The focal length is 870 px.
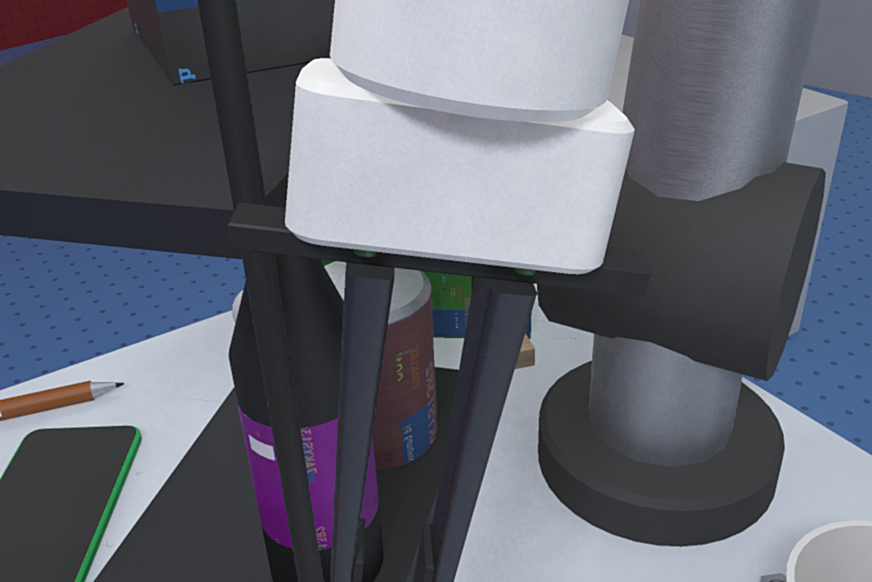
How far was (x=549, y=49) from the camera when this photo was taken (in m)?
0.152

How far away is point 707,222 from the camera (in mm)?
405

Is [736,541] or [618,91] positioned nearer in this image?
[736,541]

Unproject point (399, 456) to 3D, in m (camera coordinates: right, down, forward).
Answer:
(-0.022, 0.096, 0.511)

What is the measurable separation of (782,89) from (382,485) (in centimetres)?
30.0

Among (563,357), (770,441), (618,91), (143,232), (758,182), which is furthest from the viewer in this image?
(618,91)

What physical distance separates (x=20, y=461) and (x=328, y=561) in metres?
0.245

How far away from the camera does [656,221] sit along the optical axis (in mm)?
415

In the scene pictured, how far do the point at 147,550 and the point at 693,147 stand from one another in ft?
1.151

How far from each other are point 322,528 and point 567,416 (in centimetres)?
17.8

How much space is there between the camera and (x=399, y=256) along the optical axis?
0.617 ft

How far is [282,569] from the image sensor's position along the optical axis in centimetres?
43.2

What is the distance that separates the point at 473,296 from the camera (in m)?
0.208

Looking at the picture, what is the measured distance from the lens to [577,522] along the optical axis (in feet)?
1.637

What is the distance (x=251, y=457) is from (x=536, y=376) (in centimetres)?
26.5

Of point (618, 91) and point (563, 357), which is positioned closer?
point (563, 357)

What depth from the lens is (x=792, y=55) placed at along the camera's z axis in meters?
0.395

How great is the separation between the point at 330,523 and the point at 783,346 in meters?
0.253

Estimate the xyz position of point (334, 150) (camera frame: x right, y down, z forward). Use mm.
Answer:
(-20, -27, 170)

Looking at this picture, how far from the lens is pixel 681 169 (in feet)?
1.344

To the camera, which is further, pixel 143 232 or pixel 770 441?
pixel 770 441

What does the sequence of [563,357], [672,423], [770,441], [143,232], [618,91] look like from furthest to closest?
[618,91]
[563,357]
[770,441]
[672,423]
[143,232]

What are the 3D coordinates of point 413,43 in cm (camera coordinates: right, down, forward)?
(-0.4, -4.3, 15.2)
